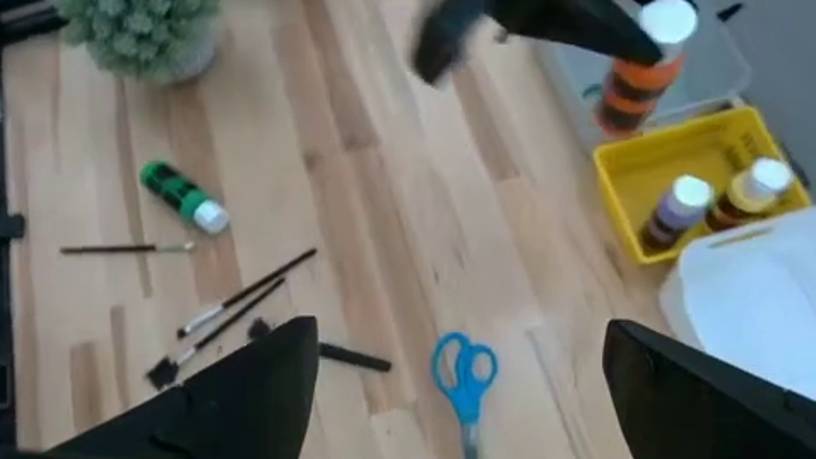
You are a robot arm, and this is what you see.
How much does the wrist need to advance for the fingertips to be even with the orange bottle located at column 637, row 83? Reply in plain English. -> 20.8 centimeters along the approach axis.
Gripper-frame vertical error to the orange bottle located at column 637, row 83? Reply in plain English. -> Should be 3.3 centimeters up.
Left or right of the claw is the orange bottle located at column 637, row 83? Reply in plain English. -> Going by the photo, right.
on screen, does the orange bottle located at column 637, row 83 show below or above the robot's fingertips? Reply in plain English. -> The orange bottle located at column 637, row 83 appears above the robot's fingertips in the frame.
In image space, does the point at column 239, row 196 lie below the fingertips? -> No.
